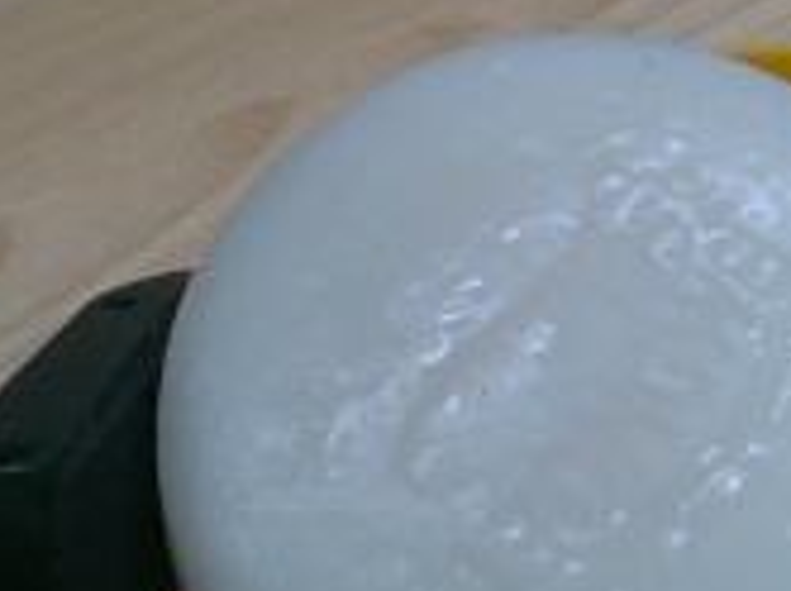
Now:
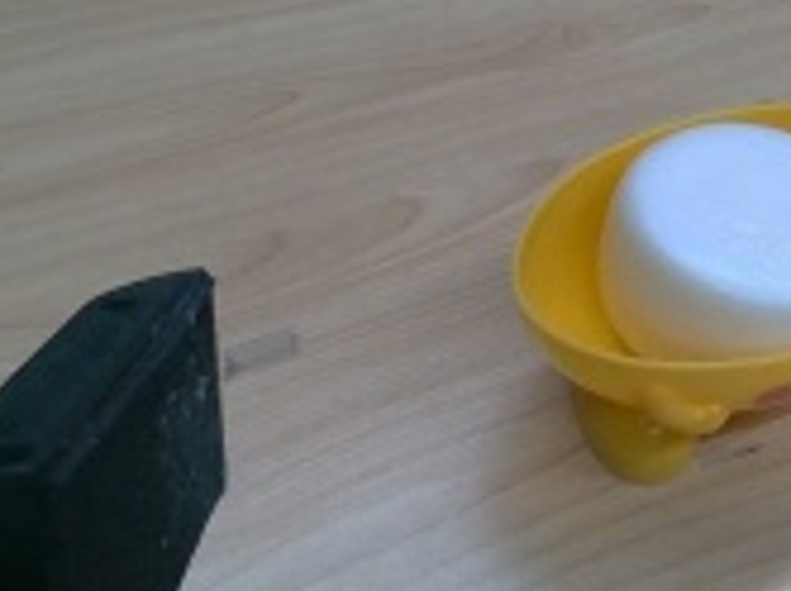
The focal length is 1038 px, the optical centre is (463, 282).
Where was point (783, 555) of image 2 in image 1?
out of view
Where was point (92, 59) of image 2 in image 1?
out of view
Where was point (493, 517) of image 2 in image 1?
out of view
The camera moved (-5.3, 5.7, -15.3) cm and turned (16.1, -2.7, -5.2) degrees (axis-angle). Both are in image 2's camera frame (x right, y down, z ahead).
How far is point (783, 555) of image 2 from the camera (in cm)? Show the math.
Same point in image 1: out of view, so can't triangulate
Estimated depth ~ 24.9 cm
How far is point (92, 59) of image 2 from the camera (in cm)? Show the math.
Same point in image 1: out of view, so can't triangulate
Estimated depth ~ 35.7 cm
